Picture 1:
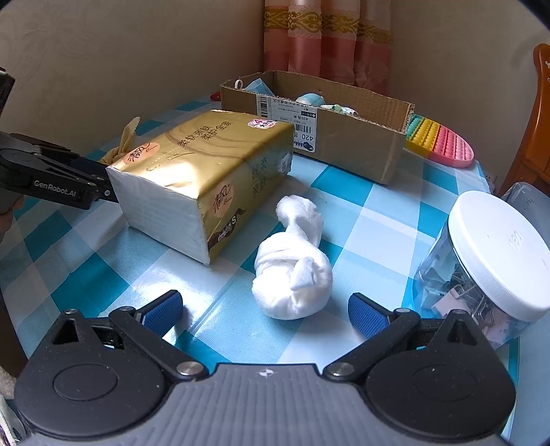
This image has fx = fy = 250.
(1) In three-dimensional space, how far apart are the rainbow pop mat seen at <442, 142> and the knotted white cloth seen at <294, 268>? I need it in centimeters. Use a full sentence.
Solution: Taking depth into account, the rainbow pop mat seen at <442, 142> and the knotted white cloth seen at <294, 268> are 40.1 cm apart.
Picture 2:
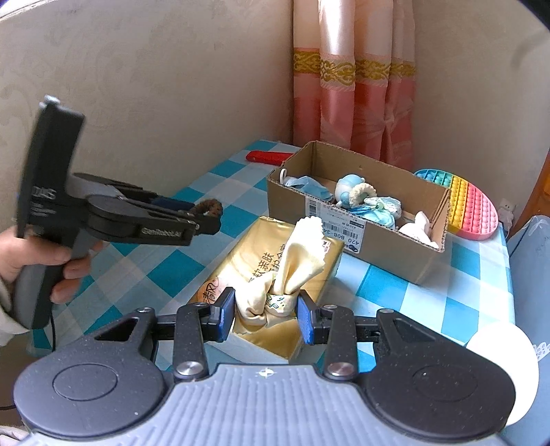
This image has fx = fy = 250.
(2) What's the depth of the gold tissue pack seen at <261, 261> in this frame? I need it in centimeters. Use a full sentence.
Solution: From the viewpoint of this photo, the gold tissue pack seen at <261, 261> is 22.5 cm away.
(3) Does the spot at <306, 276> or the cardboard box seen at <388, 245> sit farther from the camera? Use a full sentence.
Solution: Of the spot at <306, 276> and the cardboard box seen at <388, 245>, the more distant from the viewpoint is the cardboard box seen at <388, 245>.
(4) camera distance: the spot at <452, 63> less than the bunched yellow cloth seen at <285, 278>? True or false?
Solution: False.
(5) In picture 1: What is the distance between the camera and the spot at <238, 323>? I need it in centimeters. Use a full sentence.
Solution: Judging by eye, the spot at <238, 323> is 14.5 cm from the camera.
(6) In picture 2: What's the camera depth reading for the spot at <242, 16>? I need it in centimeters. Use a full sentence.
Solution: Along the camera's viewing axis, the spot at <242, 16> is 35.5 cm out.
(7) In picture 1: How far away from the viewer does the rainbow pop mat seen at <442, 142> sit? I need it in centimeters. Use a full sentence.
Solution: The camera sees the rainbow pop mat seen at <442, 142> at a depth of 34.0 cm.
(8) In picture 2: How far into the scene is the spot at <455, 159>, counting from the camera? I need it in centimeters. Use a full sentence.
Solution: The spot at <455, 159> lies at roughly 83.9 cm from the camera.
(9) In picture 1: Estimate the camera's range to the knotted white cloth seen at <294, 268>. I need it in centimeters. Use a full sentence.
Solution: The range from the camera to the knotted white cloth seen at <294, 268> is 12.2 cm.
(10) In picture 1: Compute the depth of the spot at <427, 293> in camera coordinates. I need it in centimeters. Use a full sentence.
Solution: The estimated depth of the spot at <427, 293> from the camera is 14.5 cm.
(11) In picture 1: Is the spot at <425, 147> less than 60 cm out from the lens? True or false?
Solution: True.
